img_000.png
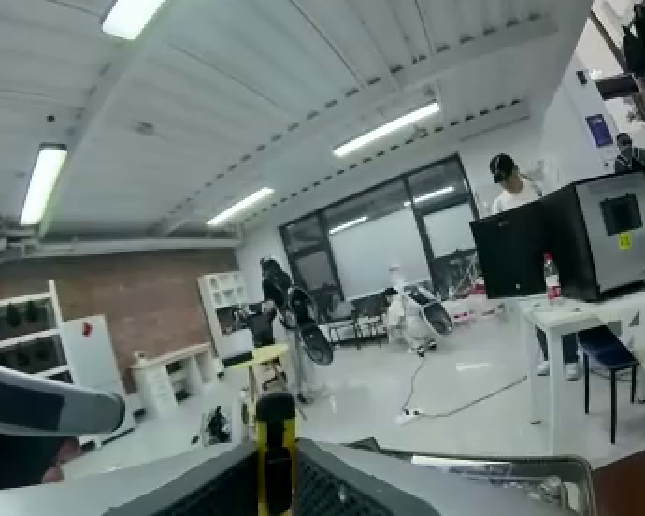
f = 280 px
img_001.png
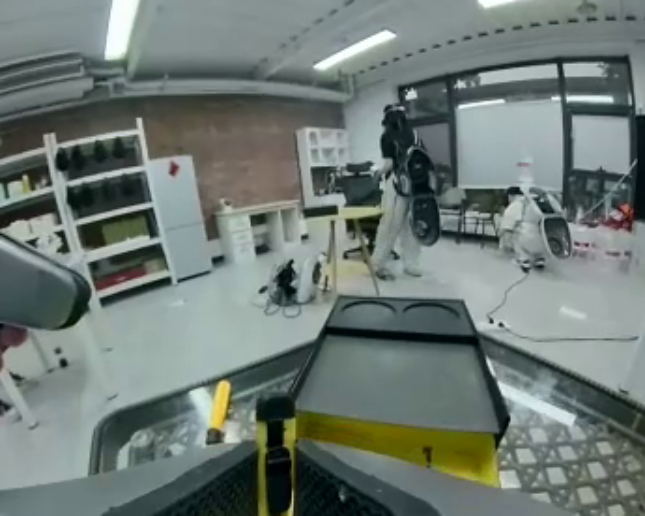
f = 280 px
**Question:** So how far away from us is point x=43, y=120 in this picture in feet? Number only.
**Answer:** 8

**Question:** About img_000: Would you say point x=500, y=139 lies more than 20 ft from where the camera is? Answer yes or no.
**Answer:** no

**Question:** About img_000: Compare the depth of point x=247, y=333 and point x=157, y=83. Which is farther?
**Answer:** point x=247, y=333

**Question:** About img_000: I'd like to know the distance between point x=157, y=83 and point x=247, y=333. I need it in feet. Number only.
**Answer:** 14

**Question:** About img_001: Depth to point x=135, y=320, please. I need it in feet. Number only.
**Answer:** 7

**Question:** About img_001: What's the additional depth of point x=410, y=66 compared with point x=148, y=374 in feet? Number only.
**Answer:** 9

